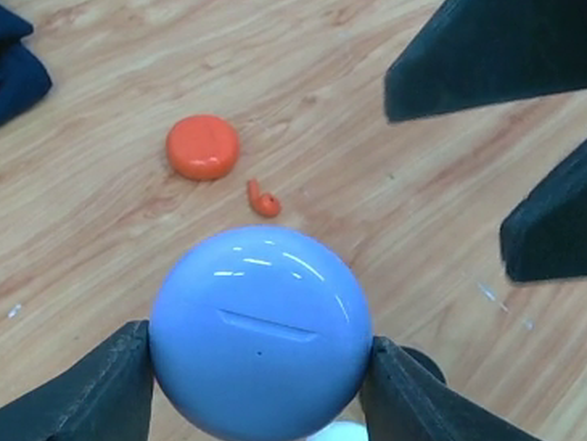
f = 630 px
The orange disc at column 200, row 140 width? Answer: The physical width of the orange disc at column 200, row 140 comes out to 4.8 centimeters.
